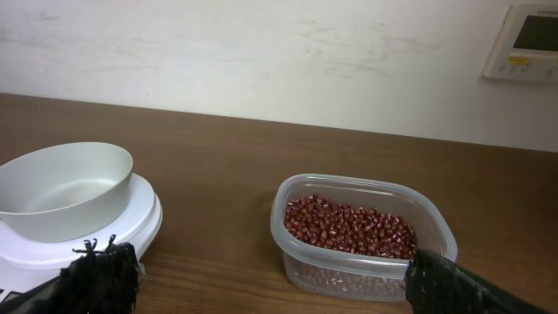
Which side of the photo is the scale at (33, 260) not on, right or left?

right

To push the scale at (33, 260) out of the shot without it ever being centred, should the camera turn left or right?

right

